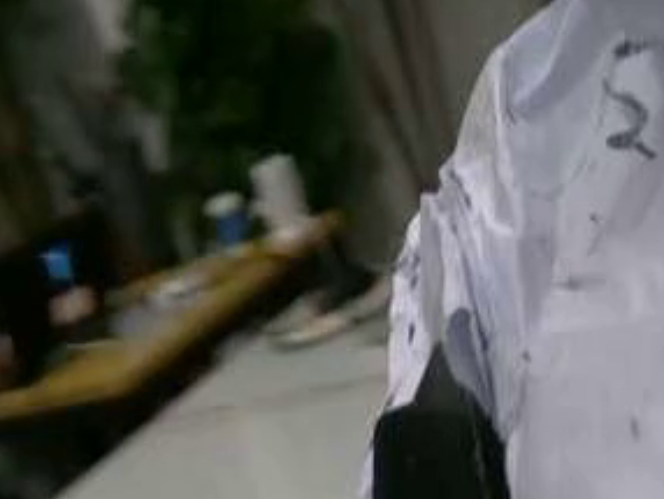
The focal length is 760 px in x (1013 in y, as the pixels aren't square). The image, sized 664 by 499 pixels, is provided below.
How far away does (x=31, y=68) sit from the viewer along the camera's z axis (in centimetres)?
381.5

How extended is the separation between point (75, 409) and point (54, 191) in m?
2.338

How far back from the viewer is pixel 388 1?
2.782 meters

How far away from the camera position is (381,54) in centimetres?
283.4

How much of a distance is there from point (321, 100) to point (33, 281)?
1.509m

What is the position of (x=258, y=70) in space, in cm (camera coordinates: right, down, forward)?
(-26.0, -48.8, 289.6)

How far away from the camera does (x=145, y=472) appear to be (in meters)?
0.898

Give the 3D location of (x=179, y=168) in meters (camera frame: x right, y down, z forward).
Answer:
(-0.589, -0.233, 3.079)

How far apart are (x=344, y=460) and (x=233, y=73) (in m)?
2.366

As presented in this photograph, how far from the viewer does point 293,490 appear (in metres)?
0.673

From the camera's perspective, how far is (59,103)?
3.854 m

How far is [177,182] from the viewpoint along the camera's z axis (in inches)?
122.68

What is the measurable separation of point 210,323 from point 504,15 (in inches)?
59.63

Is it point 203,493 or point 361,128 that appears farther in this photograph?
point 361,128

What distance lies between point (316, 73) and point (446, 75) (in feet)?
1.662

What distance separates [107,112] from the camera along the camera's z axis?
3715 mm

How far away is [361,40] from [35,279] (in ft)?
4.550

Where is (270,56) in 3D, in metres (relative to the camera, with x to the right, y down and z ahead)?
(-0.218, -0.528, 2.908)

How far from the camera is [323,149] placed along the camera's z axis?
10.504ft
